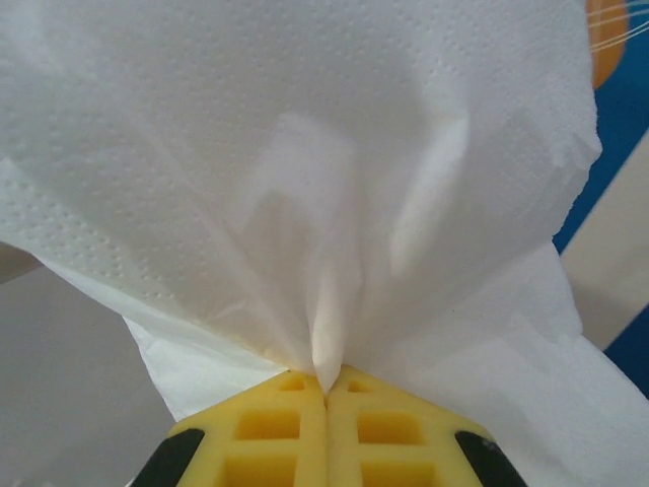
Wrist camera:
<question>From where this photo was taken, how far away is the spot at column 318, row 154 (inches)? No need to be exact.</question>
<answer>3 inches from the camera.</answer>
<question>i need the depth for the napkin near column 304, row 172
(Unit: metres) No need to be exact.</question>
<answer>The napkin near column 304, row 172 sits about 0.07 metres away.</answer>
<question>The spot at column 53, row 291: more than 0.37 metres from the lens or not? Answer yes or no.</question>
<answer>Yes.</answer>
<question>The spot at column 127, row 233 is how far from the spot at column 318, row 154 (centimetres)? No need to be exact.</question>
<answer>That's roughly 4 centimetres.</answer>
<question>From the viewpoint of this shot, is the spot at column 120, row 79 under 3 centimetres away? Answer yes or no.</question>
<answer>No.</answer>
